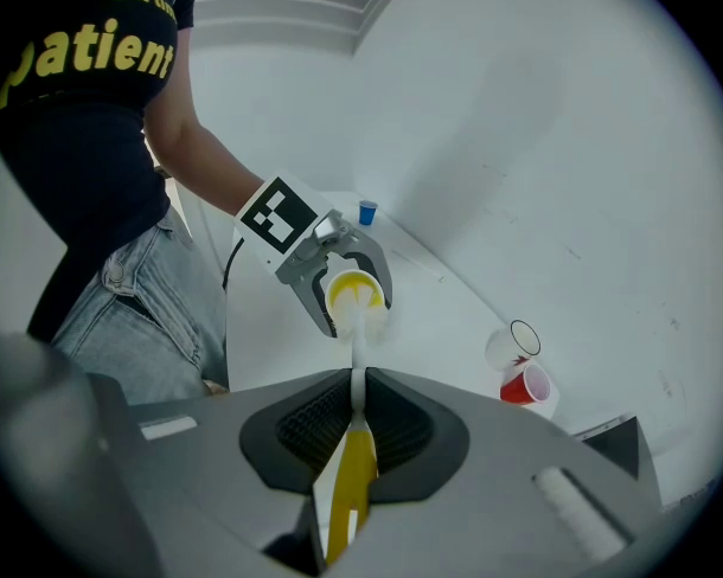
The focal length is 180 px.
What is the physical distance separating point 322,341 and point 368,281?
154 millimetres

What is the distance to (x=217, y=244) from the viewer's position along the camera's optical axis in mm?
1047

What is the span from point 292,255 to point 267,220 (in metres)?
0.05

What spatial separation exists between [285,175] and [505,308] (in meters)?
0.55

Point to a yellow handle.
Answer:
(352,481)

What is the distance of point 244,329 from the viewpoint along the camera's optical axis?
298 mm

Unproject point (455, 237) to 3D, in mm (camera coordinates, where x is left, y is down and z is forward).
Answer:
(-290, -157, 499)

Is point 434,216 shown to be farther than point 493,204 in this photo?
Yes

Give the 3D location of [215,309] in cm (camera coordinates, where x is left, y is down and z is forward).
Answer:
(23.9, 3.6, 24.6)

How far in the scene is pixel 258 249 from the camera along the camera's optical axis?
158 millimetres

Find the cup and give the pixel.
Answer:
(354,296)

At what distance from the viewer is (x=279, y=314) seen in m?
0.34

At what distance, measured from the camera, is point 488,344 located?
353mm

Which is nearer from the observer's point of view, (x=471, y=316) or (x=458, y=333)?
(x=458, y=333)

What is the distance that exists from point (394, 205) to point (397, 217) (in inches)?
2.25

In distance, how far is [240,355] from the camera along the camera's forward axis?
0.26 m

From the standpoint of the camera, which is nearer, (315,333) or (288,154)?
(315,333)

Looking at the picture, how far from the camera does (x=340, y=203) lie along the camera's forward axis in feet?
2.65

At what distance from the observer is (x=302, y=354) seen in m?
0.29
